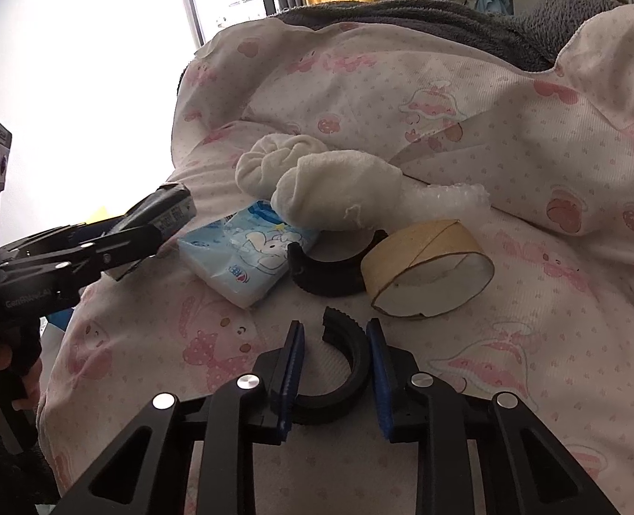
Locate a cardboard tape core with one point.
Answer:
[428,265]

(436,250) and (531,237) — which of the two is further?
(531,237)

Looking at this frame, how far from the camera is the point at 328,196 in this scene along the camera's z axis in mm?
125

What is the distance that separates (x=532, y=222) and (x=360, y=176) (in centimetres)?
14.0

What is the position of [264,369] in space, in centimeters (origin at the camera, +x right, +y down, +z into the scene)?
(-1.8, 3.7, 9.0)

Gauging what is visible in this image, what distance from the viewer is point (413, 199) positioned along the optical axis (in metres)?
0.14

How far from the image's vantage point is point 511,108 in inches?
5.47

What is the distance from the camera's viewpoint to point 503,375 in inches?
3.50

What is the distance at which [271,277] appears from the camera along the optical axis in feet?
0.45

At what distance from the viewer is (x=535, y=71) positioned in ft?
0.57

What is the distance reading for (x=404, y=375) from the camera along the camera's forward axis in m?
0.09

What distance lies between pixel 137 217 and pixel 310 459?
0.515ft

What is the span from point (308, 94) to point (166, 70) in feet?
5.93

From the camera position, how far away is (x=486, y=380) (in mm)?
90

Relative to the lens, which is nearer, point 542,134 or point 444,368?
point 444,368

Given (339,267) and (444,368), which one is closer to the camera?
(444,368)

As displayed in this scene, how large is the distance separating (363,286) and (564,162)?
0.493ft

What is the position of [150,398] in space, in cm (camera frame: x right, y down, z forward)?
(-8.0, 6.7, 10.7)
